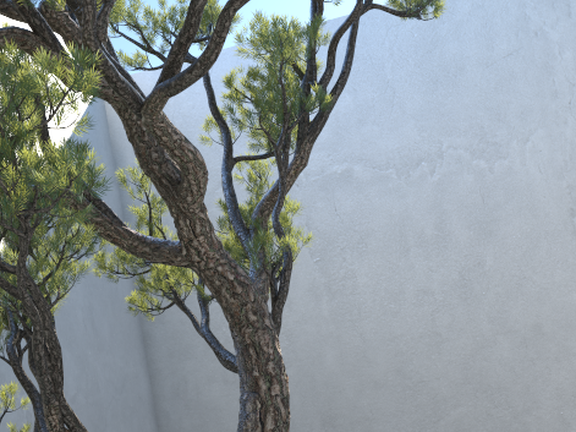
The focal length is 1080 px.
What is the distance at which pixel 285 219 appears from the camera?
321 cm

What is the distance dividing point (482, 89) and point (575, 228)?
0.85 m

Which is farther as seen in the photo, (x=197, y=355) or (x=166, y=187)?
(x=197, y=355)

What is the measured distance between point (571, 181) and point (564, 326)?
2.37ft

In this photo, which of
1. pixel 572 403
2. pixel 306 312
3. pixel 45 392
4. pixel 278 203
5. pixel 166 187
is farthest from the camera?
pixel 306 312

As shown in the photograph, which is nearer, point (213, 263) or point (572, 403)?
point (213, 263)

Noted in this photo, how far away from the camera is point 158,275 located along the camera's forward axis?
385 centimetres

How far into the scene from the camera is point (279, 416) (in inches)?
109

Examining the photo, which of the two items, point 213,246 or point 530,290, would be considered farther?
point 530,290

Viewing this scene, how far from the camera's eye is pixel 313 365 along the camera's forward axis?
5.79 meters

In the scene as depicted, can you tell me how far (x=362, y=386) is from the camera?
18.7 feet

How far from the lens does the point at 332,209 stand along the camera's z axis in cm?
582

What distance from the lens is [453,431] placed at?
5.52 meters

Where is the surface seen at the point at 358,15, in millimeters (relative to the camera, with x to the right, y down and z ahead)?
(217, -611, 3368)

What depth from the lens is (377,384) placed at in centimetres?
567

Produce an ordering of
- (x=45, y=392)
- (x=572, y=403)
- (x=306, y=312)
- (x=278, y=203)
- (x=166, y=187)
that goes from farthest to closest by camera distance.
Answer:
1. (x=306, y=312)
2. (x=572, y=403)
3. (x=278, y=203)
4. (x=166, y=187)
5. (x=45, y=392)

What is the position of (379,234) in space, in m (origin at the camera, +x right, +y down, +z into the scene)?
(0.48, 0.10, 5.72)

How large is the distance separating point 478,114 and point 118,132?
6.77ft

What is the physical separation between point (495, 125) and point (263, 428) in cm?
320

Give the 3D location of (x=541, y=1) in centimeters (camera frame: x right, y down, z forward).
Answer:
(128, -107, 555)

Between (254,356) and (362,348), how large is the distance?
294 centimetres

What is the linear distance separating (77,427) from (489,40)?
3625 mm

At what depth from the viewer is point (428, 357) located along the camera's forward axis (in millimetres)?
5592
